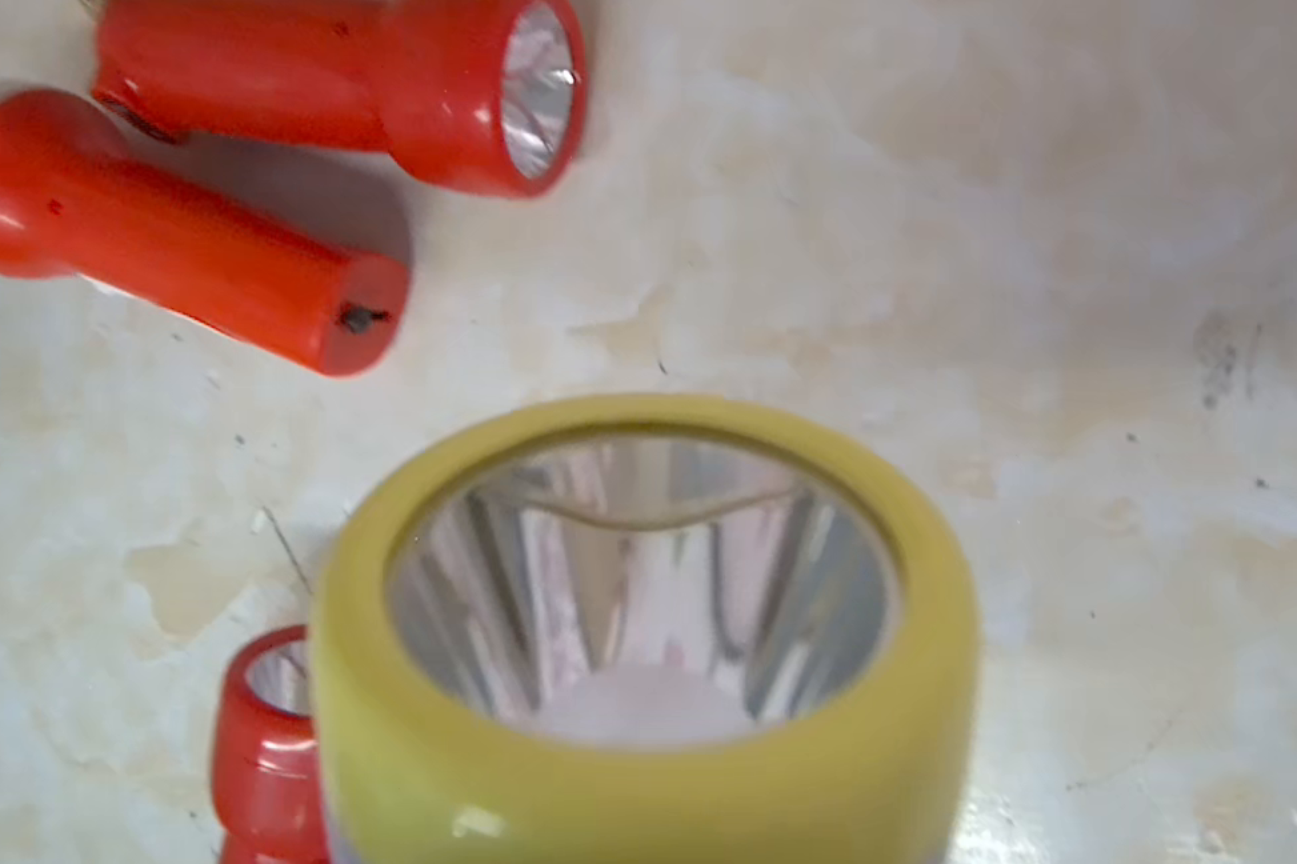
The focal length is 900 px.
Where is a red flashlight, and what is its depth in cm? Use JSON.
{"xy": [436, 76], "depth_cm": 18.7}
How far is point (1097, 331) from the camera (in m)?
0.191
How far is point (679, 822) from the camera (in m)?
0.048
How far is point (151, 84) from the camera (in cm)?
21.9
